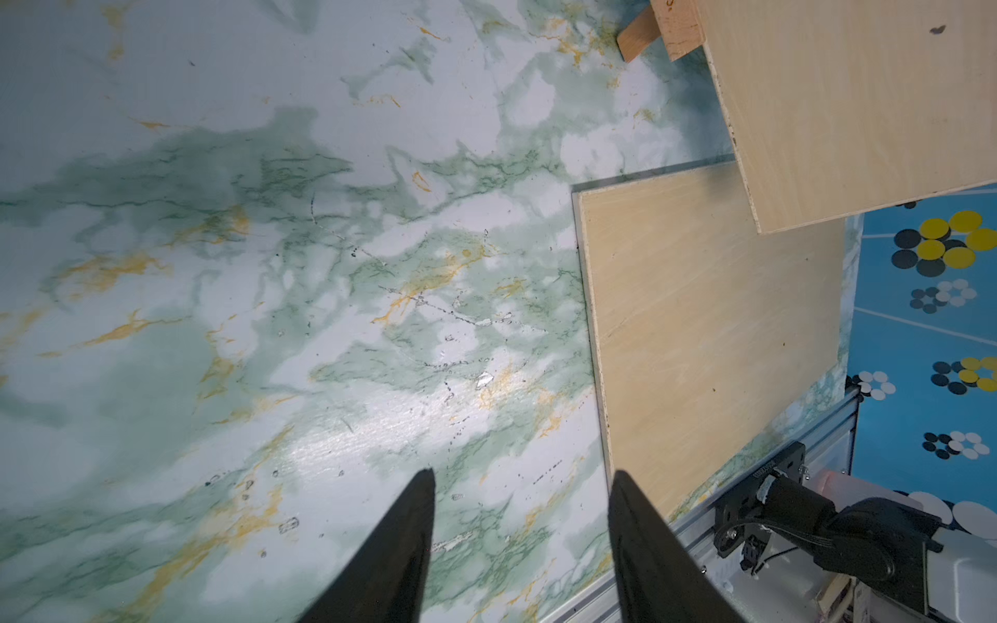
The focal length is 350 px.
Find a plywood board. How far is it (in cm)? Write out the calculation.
Pixel: (714, 303)
Endpoints: (703, 168), (737, 451)
Apparent span = √((737 − 703)² + (451 − 168)²) = 285 px
Physical span ≈ 29.8 cm
Distance = focal length × physical span ÷ apparent span = 350 × 29.8 ÷ 285 = 36.6 cm
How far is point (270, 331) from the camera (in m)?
0.165
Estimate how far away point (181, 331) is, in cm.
14.9
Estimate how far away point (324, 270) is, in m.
0.173
